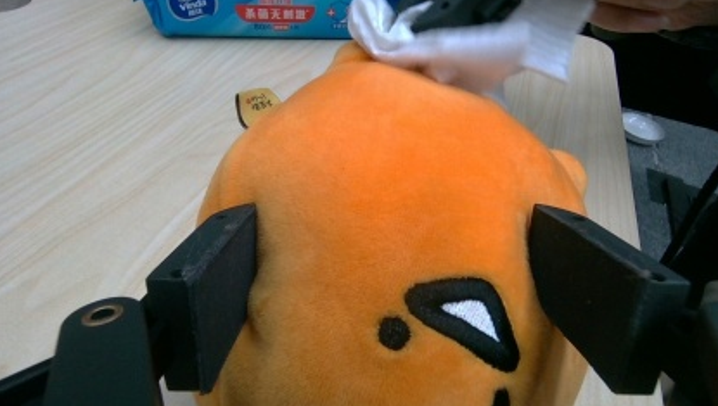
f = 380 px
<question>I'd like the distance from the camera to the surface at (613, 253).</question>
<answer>about 6.6 cm</answer>
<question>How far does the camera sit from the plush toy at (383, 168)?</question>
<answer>about 8.4 cm</answer>
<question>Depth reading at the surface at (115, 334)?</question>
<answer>about 5.6 cm</answer>
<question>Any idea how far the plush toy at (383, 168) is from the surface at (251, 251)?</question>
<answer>about 3.5 cm</answer>
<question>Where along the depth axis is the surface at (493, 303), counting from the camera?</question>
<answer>about 8.1 cm</answer>
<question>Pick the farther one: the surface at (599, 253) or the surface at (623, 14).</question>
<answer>the surface at (623, 14)</answer>
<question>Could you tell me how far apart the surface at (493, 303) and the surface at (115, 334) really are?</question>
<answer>about 7.1 cm</answer>
